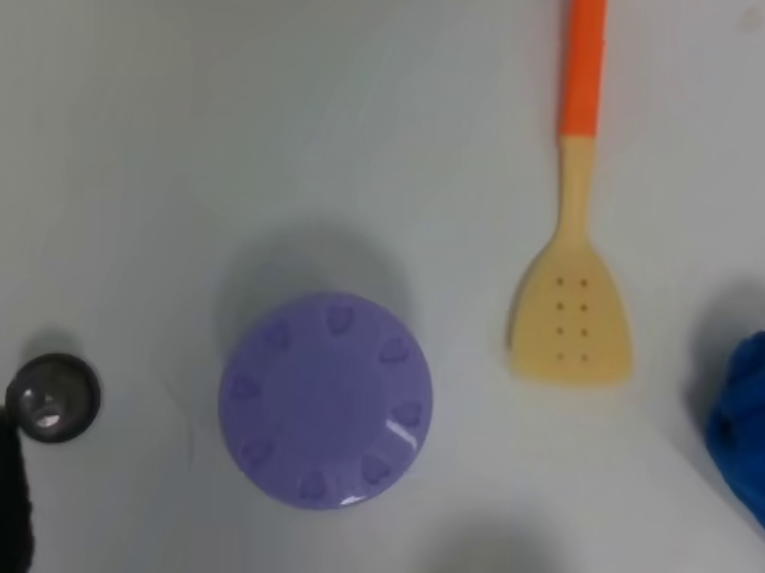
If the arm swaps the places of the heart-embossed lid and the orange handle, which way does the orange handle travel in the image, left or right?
Left
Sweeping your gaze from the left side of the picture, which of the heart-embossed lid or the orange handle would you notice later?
The orange handle
